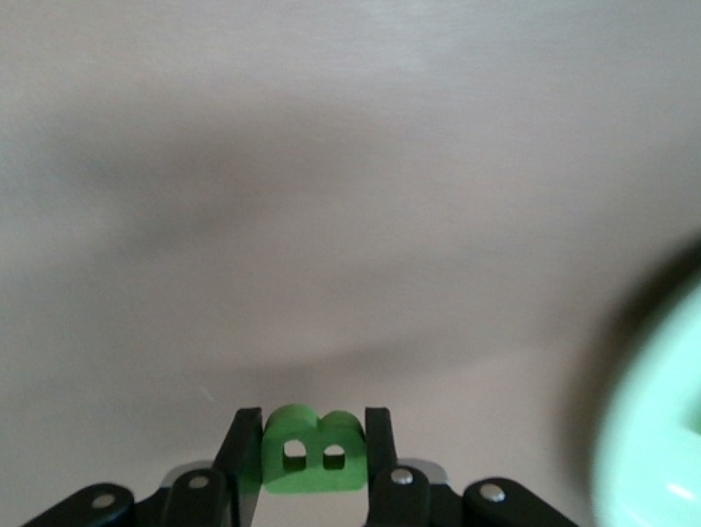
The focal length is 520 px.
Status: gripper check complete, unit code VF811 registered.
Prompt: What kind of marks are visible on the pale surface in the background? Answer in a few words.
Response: Soft, blurry darker smudges

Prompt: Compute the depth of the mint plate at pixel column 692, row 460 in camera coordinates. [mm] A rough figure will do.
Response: 233 mm

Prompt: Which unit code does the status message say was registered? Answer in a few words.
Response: VF811

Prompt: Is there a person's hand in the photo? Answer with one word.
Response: No

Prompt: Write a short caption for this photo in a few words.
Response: Gripper holding a green letter B

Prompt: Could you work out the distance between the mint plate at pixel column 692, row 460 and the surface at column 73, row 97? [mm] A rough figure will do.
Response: 289 mm

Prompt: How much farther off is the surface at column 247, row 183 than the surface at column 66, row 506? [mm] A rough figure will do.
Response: 73 mm

